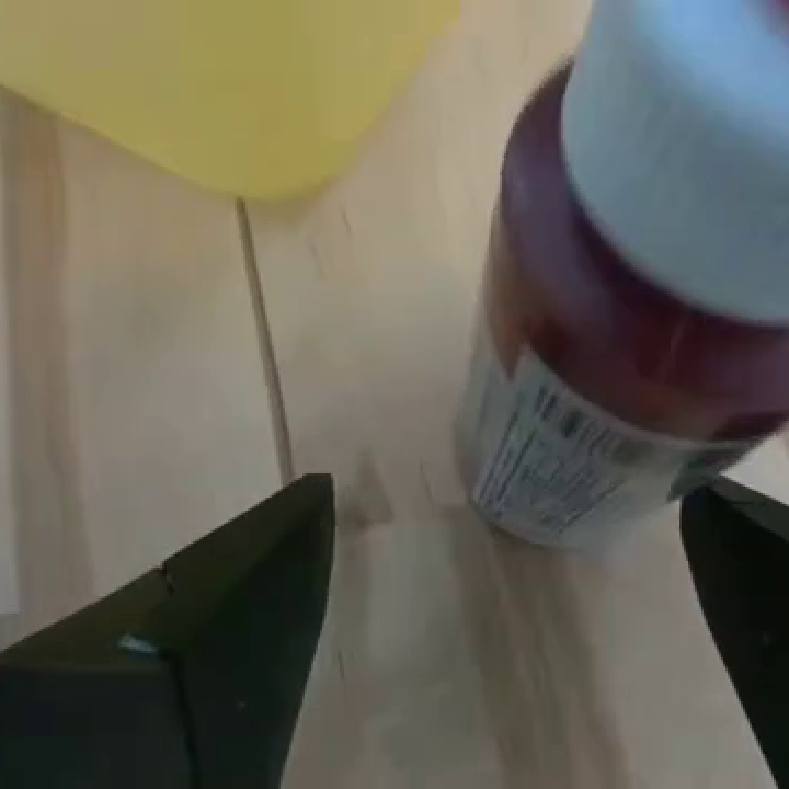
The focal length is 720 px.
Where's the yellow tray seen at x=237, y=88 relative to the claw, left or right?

left

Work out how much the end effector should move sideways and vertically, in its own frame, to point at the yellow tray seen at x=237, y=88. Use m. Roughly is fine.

left: 0.06 meters, up: 0.06 meters

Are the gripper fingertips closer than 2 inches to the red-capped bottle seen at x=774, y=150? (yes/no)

no

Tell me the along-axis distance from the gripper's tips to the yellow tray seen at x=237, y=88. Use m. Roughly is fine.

0.07 meters

